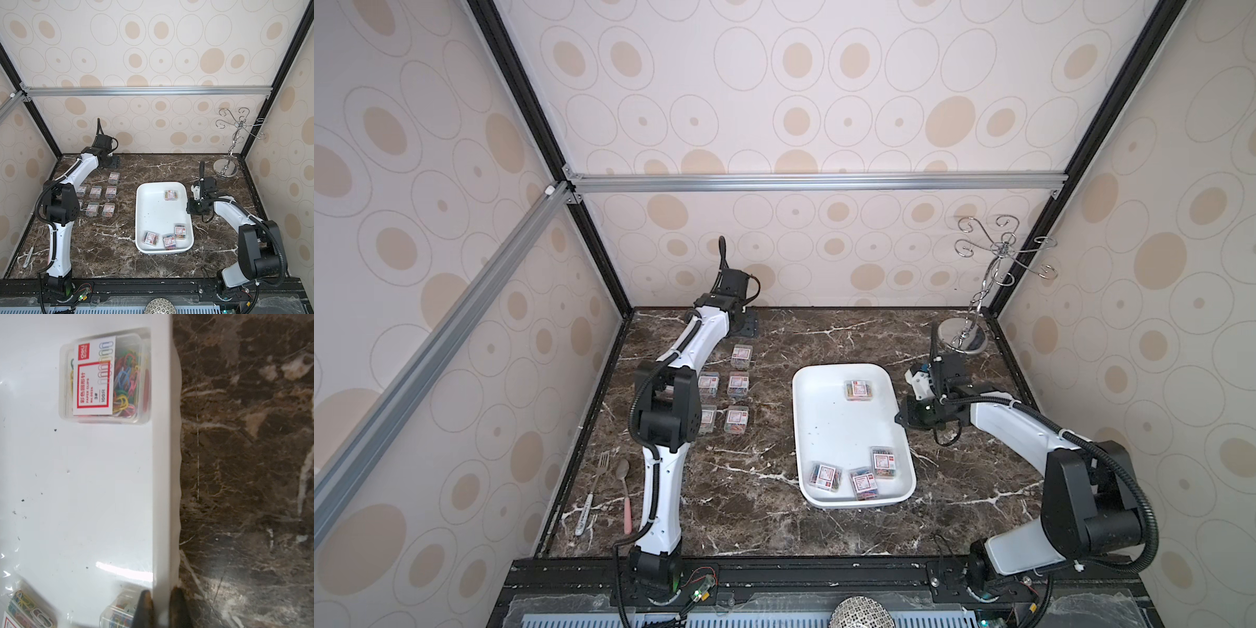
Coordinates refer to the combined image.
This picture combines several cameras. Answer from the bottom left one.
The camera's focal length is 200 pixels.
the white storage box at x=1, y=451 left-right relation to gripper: Left
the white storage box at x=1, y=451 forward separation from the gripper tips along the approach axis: 4.8 in
